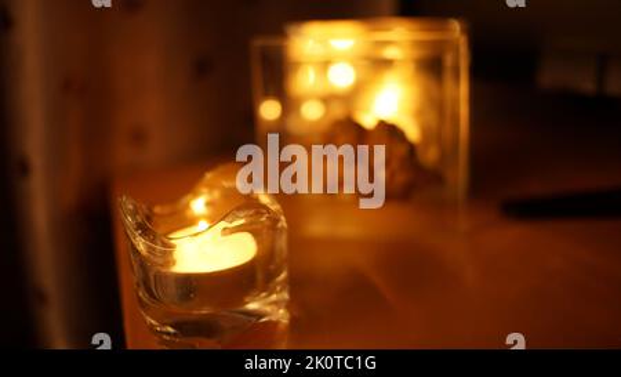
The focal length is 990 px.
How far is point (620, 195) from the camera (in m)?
0.452
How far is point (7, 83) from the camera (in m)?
0.476
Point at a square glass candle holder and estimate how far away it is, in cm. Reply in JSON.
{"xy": [374, 95], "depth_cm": 46.0}
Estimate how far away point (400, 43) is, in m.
0.442
